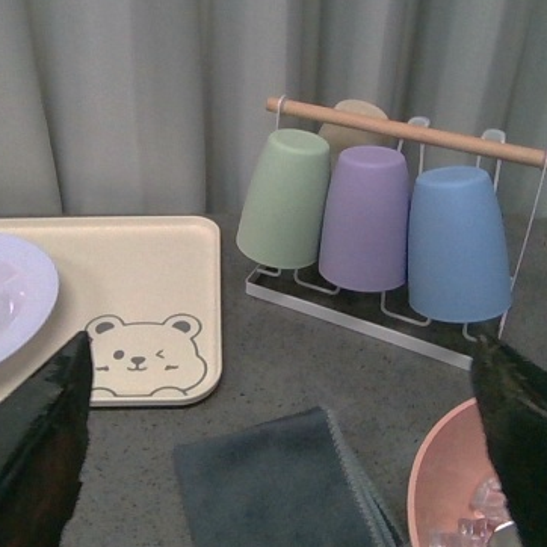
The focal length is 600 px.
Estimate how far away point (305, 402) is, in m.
0.472
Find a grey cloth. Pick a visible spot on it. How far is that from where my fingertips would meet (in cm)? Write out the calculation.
Where the fingertips would meet: at (268, 346), depth ≈ 10.0 cm
Grey cloth: at (278, 491), depth ≈ 39.6 cm
Ahead = object depth - fingertip depth = 39.6 - 10.0 = 29.6 cm
Right of the fingertips ≈ 3.0 cm
Down from the fingertips ≈ 16.3 cm
Straight-line distance = sqrt(ahead^2 + right^2 + down^2) = sqrt(29.6^2 + 3.0^2 + 16.3^2) = 33.9 cm
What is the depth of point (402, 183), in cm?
47.5
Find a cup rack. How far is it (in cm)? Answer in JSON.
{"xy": [383, 316], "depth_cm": 54.9}
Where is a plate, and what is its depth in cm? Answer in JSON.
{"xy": [6, 280], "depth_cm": 60.4}
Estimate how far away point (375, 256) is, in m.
0.486
